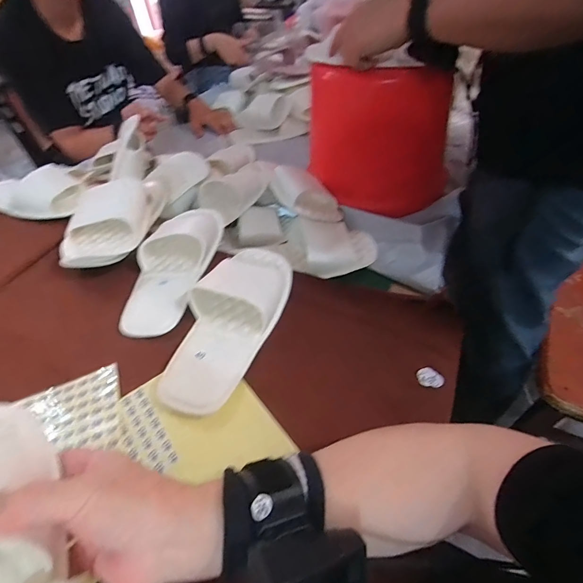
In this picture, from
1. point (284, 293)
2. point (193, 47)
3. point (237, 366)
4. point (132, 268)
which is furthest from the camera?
point (193, 47)

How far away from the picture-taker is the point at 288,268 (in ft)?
1.573

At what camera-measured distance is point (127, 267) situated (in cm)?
51.8

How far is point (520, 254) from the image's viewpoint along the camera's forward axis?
60.8cm

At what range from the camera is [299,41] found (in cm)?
109.7

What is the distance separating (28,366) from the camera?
0.438 metres

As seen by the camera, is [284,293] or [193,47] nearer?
[284,293]

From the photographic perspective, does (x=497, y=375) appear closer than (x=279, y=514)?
No

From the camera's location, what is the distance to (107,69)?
1275 millimetres

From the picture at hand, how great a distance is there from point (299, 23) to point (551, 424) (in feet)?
6.262

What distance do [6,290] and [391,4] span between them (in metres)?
0.634

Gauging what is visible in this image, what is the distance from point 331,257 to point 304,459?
38.4cm

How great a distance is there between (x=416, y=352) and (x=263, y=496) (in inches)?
9.24

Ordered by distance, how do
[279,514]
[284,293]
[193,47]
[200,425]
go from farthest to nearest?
[193,47], [284,293], [200,425], [279,514]

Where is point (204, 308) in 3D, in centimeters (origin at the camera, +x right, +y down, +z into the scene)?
(-10.5, 2.1, 44.1)

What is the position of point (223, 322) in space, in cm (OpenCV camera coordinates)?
(-7.9, 3.7, 42.8)

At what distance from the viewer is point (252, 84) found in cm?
118.1

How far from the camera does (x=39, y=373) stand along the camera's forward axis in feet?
1.417

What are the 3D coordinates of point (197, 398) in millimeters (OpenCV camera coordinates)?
(-92, 106, 362)

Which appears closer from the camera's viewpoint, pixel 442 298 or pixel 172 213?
pixel 442 298

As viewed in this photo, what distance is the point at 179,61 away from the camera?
5.686ft

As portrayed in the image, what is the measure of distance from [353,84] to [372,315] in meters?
0.426

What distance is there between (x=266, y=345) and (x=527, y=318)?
22.61 inches
